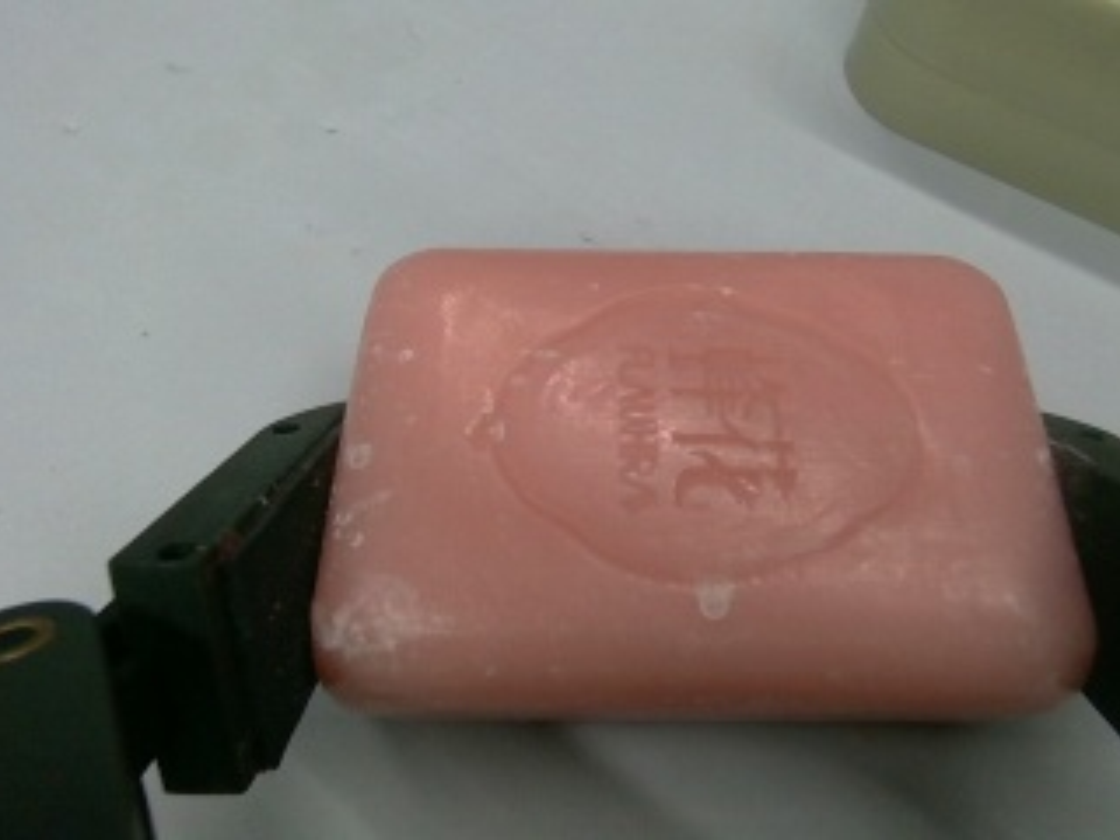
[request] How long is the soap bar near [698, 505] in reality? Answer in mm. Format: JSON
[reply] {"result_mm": 70}
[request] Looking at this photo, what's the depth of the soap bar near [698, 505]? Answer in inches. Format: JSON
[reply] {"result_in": 2.8}
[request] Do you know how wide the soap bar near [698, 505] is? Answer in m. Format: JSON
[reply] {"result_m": 0.047}
